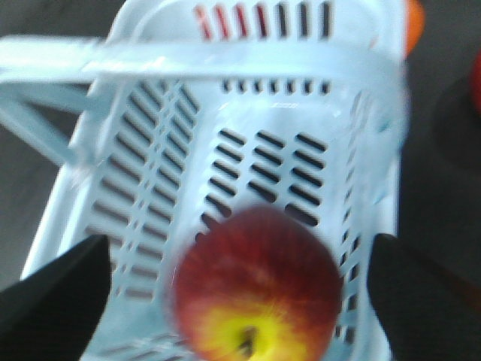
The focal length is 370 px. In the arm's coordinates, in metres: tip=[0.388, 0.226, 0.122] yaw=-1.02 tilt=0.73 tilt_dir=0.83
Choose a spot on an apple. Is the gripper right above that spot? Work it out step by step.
Apple: pixel (258, 285)
Where the gripper would land: (256, 268)
Offset right in the image ≈ 0.001 m
Offset up in the image ≈ -0.006 m
Image right, in the arm's axes = (cos(yaw), sin(yaw)) = (cos(-1.02), sin(-1.02)) = (0.523, -0.852)
Image up, in the arm's axes = (-sin(yaw), cos(yaw)) = (0.852, 0.523)
Move = offset right × image right + offset up × image up = 0.001 × (0.523, -0.852) + (-0.006) × (0.852, 0.523) = (-0.005, -0.004) m
Target = tip + move = (0.388, 0.226) + (-0.005, -0.004) = (0.383, 0.222) m
Length of the move = √((-0.005)² + (-0.004)²) = 0.006 m
Lined up (within 0.02 m)? 0.006 < 0.02, so yes
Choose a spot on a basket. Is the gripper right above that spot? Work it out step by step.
Basket: pixel (219, 108)
Where the gripper would land: (256, 268)
Offset right in the image ≈ -0.073 m
Offset up in the image ≈ 0.179 m
Image right, in the arm's axes = (cos(yaw), sin(yaw)) = (cos(-1.02), sin(-1.02)) = (0.523, -0.852)
Image up, in the arm's axes = (-sin(yaw), cos(yaw)) = (0.852, 0.523)
Move = offset right × image right + offset up × image up = -0.073 × (0.523, -0.852) + 0.179 × (0.852, 0.523) = (0.114, 0.156) m
Target = tip + move = (0.388, 0.226) + (0.114, 0.156) = (0.502, 0.382) m
Length of the move = √(0.114² + 0.156²) = 0.193 m
Lined up (within 0.02 m)? 0.193 ≥ 0.02, so no
